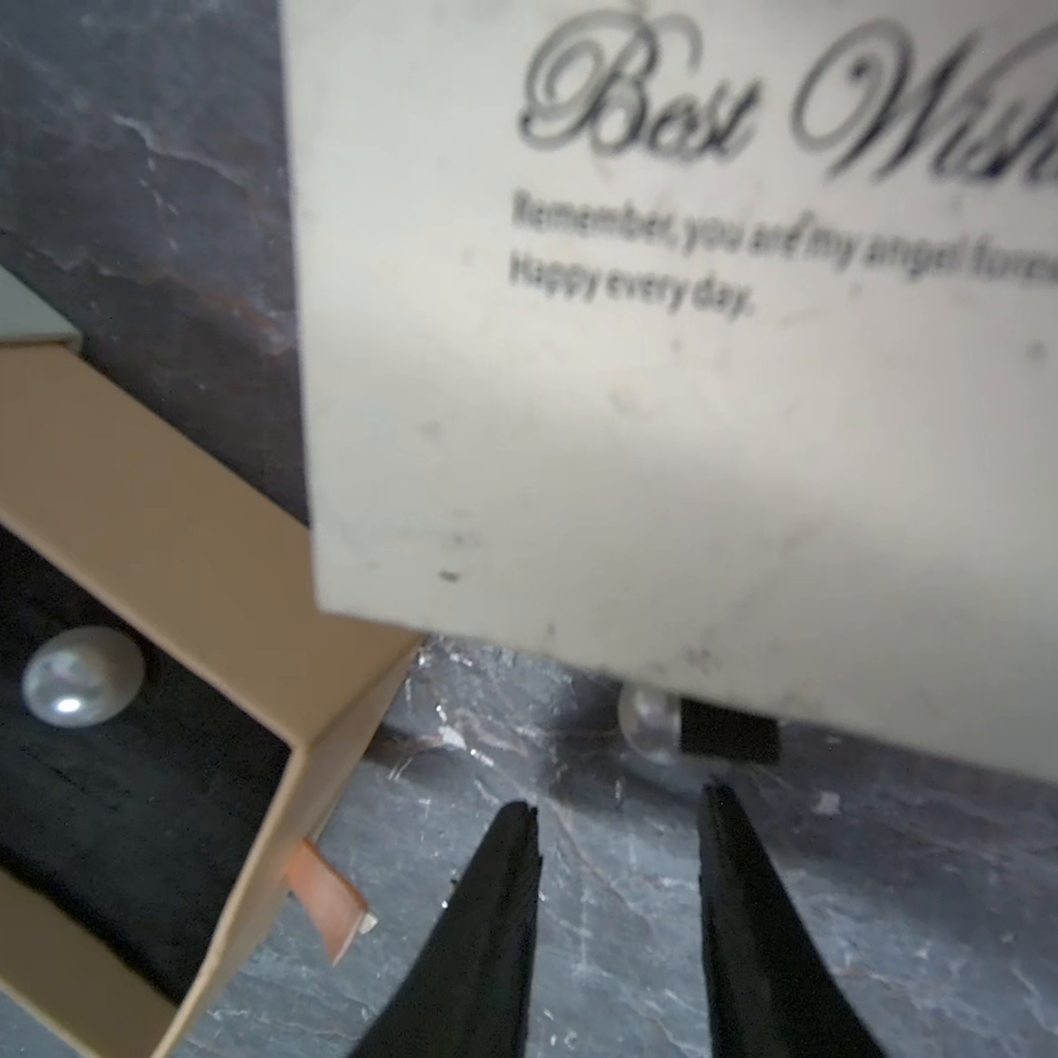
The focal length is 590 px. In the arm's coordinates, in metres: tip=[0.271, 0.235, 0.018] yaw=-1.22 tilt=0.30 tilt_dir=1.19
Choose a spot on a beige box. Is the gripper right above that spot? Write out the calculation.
Beige box: pixel (15, 420)
Where the gripper would land: (624, 812)
Offset right in the picture ≈ -0.081 m
Offset up in the picture ≈ 0.064 m
Picture right, in the arm's axes = (cos(yaw), sin(yaw)) = (cos(-1.22), sin(-1.22)) = (0.344, -0.939)
Picture up, in the arm's axes = (-sin(yaw), cos(yaw)) = (0.939, 0.344)
Move = offset right × picture right + offset up × picture up = -0.081 × (0.344, -0.939) + 0.064 × (0.939, 0.344) = (0.032, 0.098) m
Goal = tip + move = (0.271, 0.235) + (0.032, 0.098) = (0.303, 0.333) m
Distance to move = √(0.032² + 0.098²) = 0.103 m
Lined up (within 0.02 m)? 0.103 ≥ 0.02, so no
